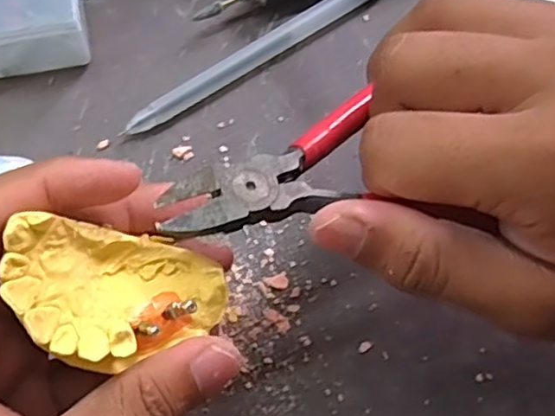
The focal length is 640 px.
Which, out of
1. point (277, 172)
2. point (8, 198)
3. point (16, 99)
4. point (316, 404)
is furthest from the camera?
point (16, 99)

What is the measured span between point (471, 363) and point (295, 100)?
0.121 metres

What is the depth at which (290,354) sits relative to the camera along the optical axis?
23.7 cm

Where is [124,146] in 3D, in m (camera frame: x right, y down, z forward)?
(-0.063, -0.025, 0.254)

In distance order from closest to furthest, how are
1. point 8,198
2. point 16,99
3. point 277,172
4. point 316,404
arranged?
1. point 8,198
2. point 277,172
3. point 316,404
4. point 16,99

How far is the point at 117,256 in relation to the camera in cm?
17.8

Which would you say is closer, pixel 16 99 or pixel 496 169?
pixel 496 169

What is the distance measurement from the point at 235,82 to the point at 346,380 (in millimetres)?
125

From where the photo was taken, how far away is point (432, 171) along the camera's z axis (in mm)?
163

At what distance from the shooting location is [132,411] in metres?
0.160

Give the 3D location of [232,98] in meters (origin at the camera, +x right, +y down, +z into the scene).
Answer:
(-0.019, -0.046, 0.265)

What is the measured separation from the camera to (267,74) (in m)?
0.269

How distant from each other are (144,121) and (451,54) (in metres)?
0.127

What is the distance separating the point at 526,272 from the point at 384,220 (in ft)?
0.122

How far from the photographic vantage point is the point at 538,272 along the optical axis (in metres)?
0.169

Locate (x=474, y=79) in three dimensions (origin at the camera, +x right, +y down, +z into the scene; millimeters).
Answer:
(49, -33, 169)

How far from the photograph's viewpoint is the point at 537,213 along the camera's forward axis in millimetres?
157

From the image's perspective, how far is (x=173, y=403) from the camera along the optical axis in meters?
0.167

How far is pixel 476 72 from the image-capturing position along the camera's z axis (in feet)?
0.553

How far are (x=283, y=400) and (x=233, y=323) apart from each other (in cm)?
3.3

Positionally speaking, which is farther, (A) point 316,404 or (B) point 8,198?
(A) point 316,404

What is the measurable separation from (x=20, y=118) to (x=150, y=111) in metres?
0.056
